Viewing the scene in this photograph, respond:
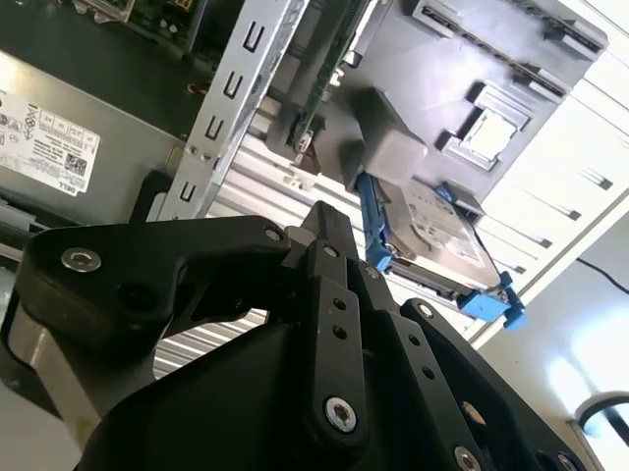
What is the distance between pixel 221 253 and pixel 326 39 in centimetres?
27.7

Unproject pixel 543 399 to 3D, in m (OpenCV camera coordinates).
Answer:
(1.052, 0.759, 1.765)

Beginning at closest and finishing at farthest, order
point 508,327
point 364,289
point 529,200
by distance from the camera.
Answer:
point 364,289, point 508,327, point 529,200

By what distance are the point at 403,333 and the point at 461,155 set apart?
0.970 feet

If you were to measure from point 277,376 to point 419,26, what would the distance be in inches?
12.20

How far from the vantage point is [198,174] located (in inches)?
7.63

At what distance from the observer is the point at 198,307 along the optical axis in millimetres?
96

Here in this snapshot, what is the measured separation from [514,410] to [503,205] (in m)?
0.351

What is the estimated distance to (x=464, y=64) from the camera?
316 mm

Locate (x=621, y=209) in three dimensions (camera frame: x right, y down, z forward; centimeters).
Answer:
(31.5, -2.6, 39.3)

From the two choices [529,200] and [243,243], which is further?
[529,200]

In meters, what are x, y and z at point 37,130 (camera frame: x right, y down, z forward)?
(-0.143, -0.054, 0.199)

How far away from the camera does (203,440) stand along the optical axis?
0.184 feet

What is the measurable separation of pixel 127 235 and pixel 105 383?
0.031 metres

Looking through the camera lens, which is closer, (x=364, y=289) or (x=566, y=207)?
(x=364, y=289)

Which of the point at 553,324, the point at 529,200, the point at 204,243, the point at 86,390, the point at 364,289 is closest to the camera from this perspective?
the point at 86,390

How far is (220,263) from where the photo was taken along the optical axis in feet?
0.297

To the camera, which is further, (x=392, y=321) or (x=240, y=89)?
(x=240, y=89)

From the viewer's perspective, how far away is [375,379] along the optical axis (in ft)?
0.278

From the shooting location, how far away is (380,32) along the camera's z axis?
30.4 centimetres

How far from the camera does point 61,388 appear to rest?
2.58 inches

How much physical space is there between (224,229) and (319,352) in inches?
1.70

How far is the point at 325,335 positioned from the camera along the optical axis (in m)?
0.078
